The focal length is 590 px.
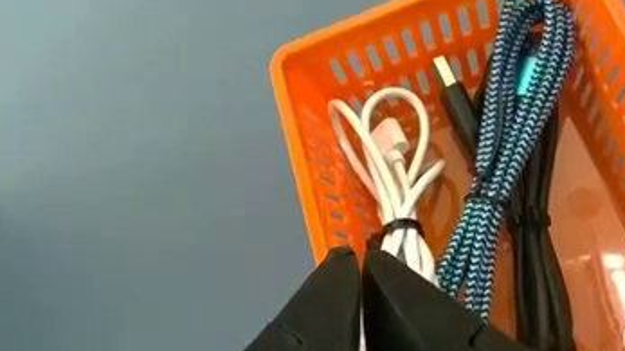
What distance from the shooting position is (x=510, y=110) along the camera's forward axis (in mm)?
204

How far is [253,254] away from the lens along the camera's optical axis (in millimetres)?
267

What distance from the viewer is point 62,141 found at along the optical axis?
32.3 cm

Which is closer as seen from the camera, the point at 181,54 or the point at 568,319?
the point at 568,319

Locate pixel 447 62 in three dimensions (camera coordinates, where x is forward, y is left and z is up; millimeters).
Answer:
(224, -52, 44)

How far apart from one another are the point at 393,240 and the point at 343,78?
6.7 cm

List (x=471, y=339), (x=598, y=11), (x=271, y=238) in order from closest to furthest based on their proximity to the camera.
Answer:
1. (x=471, y=339)
2. (x=598, y=11)
3. (x=271, y=238)

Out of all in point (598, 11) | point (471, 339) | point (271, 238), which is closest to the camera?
point (471, 339)

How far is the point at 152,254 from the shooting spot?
28.4cm

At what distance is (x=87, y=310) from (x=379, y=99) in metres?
0.18

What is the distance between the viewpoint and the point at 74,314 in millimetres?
288

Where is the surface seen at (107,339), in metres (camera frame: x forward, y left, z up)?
(0.278, 0.098, -0.078)

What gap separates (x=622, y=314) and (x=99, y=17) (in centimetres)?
30.7

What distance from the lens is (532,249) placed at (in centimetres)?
21.0

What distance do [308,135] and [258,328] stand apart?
0.10m

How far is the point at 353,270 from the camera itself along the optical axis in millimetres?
93

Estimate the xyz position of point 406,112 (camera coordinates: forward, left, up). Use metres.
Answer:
(0.235, -0.038, 0.025)

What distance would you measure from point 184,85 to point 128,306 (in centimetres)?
11.6

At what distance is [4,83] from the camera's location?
352 millimetres

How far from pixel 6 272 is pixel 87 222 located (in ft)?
0.18

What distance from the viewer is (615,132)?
0.20 meters

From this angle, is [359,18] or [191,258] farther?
[191,258]
